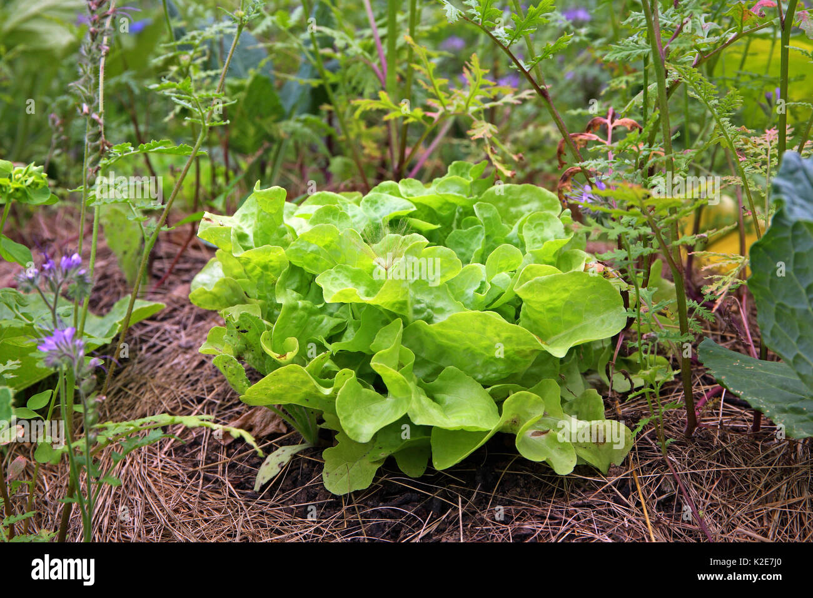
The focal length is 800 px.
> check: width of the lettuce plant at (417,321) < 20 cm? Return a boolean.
False
